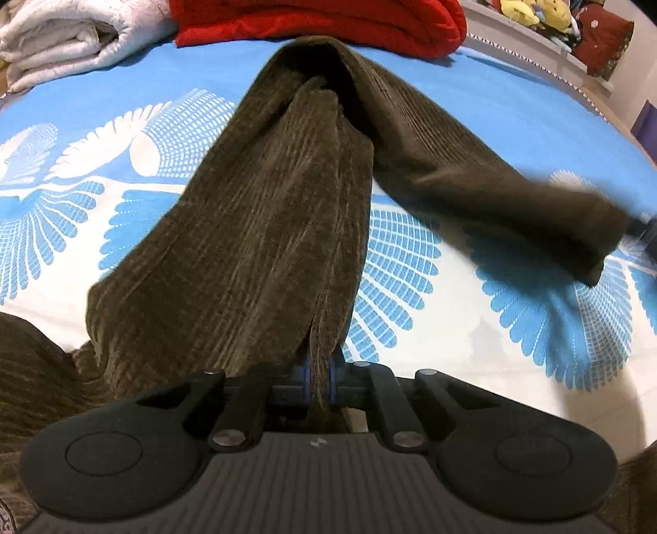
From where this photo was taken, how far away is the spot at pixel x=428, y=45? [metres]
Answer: 0.442 metres
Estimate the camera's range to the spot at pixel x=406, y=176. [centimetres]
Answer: 22.6 centimetres
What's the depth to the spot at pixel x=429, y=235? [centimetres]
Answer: 23.3 centimetres
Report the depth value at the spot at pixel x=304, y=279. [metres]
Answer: 0.155 metres
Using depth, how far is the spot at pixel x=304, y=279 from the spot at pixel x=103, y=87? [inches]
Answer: 20.7 inches
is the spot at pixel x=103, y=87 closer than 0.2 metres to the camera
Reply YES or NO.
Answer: NO
